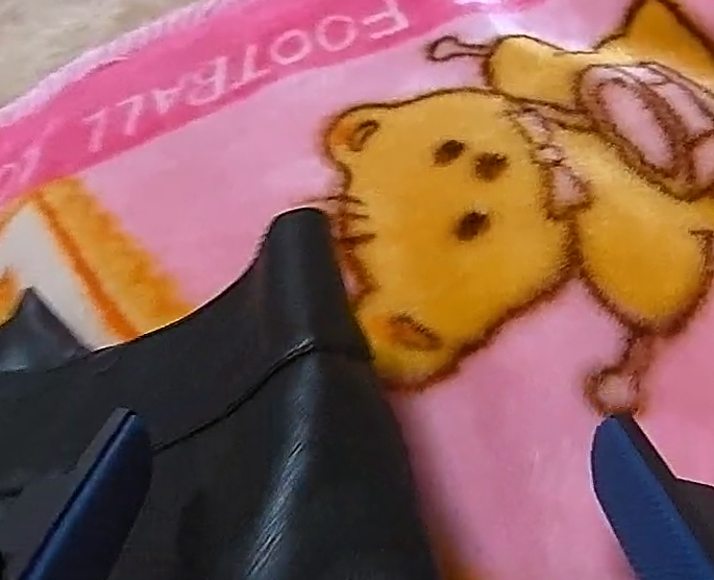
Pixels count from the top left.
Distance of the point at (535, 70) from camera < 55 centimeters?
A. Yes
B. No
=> A.
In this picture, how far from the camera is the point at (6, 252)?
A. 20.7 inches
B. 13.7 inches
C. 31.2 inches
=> B.
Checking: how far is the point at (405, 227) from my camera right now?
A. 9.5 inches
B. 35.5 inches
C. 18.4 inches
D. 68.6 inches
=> A.
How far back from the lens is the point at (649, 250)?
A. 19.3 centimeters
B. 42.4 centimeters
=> A.
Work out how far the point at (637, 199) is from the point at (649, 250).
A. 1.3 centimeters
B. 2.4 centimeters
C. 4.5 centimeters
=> B.
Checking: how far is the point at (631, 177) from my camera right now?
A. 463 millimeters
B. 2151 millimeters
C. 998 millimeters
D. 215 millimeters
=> D.
